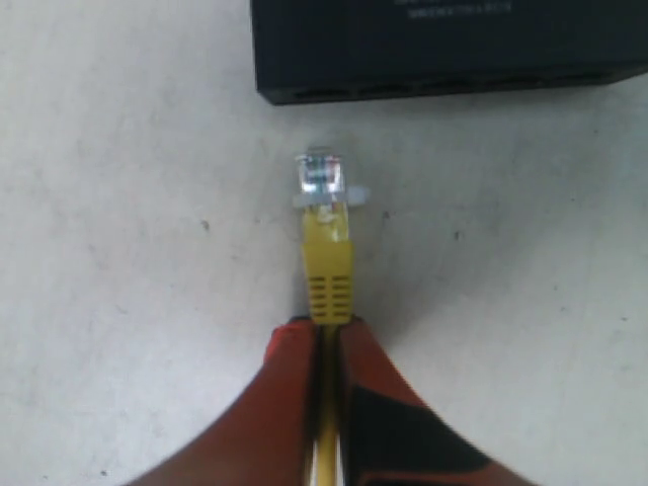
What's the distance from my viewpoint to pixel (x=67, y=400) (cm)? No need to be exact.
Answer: 13 centimeters
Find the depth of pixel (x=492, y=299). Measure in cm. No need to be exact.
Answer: 13 centimeters
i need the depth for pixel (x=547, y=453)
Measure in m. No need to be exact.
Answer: 0.13 meters
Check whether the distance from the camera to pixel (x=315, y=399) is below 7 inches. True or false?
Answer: True
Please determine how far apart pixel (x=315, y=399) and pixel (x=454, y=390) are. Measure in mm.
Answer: 61 millimeters
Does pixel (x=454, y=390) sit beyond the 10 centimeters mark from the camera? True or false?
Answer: True
